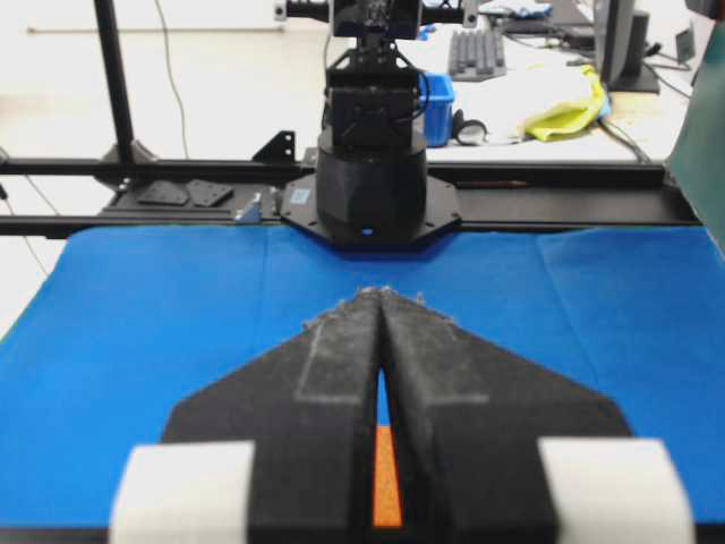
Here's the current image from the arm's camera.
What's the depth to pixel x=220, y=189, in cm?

82.9 cm.

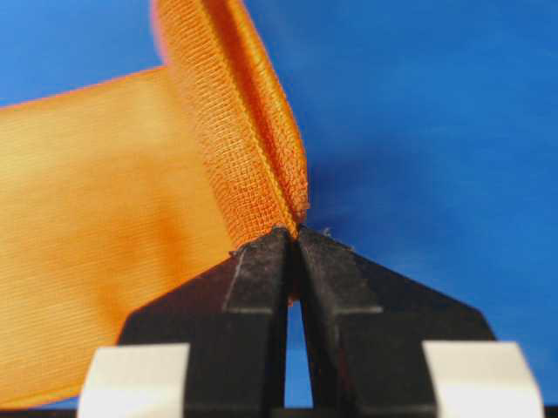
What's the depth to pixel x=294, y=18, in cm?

29.7 cm.

